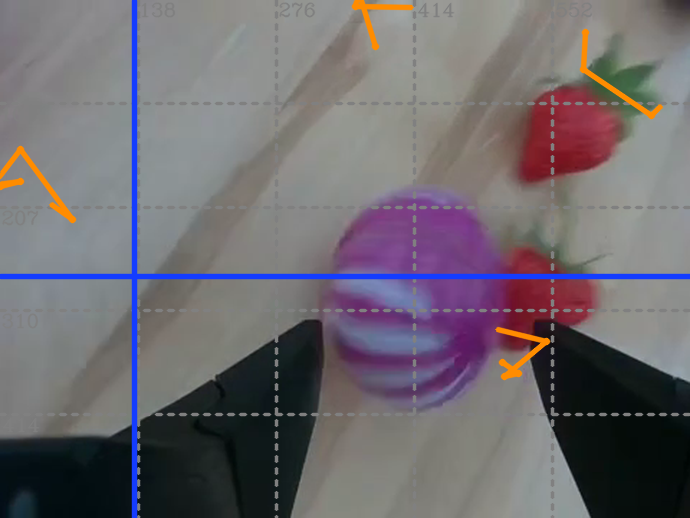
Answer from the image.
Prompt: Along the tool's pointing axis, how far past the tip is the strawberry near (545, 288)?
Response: 3.1 centimeters

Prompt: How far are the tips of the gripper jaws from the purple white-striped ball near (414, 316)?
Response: 1.2 centimeters

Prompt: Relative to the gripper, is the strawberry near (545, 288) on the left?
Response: nope

